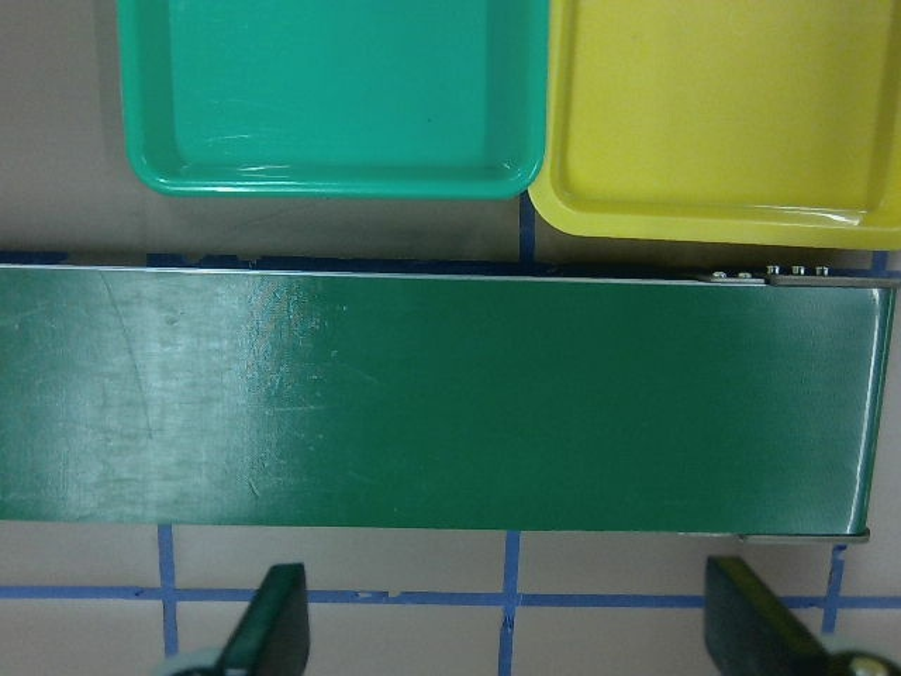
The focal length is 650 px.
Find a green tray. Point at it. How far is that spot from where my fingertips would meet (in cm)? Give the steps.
Where the fingertips would meet: at (501, 574), depth ≈ 16.0 cm
Green tray: at (261, 97), depth ≈ 40.4 cm
Ahead = object depth - fingertip depth = 40.4 - 16.0 = 24.4 cm
Right of the fingertips ≈ -13.0 cm
Down from the fingertips ≈ -20.6 cm
Straight-line distance = √(ahead² + right² + down²) = √(24.4² + (-13.0)² + (-20.6)²) = 34.5 cm
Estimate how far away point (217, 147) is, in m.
0.408
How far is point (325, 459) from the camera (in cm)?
37.8
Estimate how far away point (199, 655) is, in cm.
47.6
